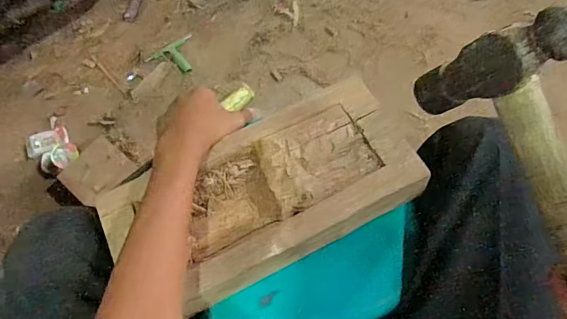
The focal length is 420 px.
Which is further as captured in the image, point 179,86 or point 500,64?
point 179,86

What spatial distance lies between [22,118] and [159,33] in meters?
0.447

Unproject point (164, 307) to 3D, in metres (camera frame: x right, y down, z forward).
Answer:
(-0.083, 0.104, 0.291)

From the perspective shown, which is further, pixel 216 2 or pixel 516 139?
pixel 216 2

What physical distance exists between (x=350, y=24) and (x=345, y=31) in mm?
34

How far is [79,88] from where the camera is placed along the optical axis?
1.181 m

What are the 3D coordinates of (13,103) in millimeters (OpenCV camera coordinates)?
(-748, -156, 1154)

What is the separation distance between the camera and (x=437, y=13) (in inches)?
49.18

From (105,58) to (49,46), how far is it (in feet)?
0.604

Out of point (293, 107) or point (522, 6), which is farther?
point (522, 6)

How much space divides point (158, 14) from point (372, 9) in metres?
0.660

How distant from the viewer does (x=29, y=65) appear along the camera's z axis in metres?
1.217

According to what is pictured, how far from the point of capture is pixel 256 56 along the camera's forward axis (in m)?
1.199

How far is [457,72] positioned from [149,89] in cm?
105.1

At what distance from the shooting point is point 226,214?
420 mm

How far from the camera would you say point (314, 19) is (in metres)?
1.232

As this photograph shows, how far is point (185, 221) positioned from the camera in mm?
344

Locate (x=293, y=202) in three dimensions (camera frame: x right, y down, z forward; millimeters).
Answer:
(9, 41, 399)

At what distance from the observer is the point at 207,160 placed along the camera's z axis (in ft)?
1.389

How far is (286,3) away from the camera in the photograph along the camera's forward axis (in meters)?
1.285

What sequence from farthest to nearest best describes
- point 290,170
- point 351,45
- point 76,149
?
point 351,45 → point 76,149 → point 290,170

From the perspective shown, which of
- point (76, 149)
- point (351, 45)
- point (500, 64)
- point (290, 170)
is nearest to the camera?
point (500, 64)

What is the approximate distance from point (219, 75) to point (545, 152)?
103.4cm
